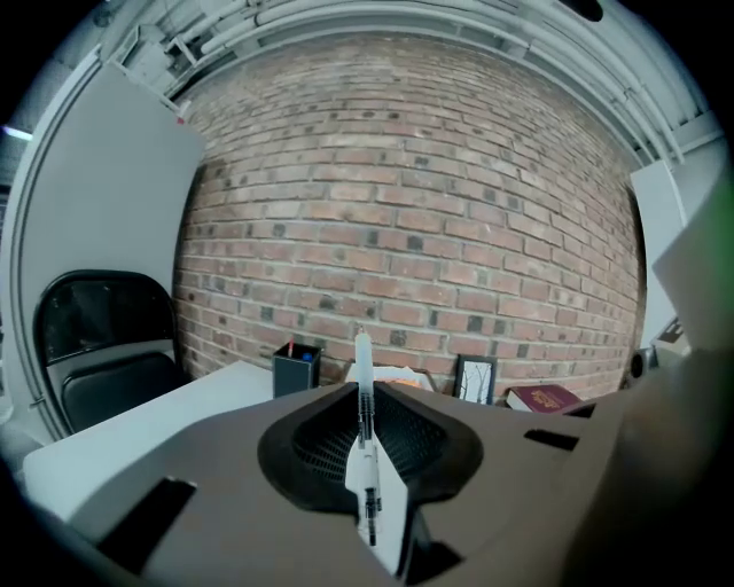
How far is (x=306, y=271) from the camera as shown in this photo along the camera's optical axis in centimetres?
43.3

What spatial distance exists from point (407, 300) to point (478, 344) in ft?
0.737

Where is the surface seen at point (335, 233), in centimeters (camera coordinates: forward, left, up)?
(42.3, 7.4, 15.5)

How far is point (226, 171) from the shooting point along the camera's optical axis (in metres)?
0.452

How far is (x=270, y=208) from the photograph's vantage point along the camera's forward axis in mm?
438

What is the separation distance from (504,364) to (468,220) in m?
0.402

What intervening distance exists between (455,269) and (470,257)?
0.175ft

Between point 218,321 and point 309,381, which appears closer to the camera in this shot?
point 309,381

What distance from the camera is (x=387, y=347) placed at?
16.59 inches

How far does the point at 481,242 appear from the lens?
1.274 feet

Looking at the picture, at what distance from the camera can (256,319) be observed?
0.455 meters

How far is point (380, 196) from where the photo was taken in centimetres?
40.7

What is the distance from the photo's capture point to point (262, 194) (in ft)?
1.442

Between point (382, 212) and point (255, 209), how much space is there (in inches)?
15.00

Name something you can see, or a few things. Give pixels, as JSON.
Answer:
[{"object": "clear white pen", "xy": [362, 377]}]

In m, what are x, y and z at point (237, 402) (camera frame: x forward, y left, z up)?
(0.291, 0.275, -0.237)

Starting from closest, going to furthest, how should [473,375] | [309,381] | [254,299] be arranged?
[309,381] → [473,375] → [254,299]

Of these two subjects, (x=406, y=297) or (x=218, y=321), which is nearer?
(x=406, y=297)
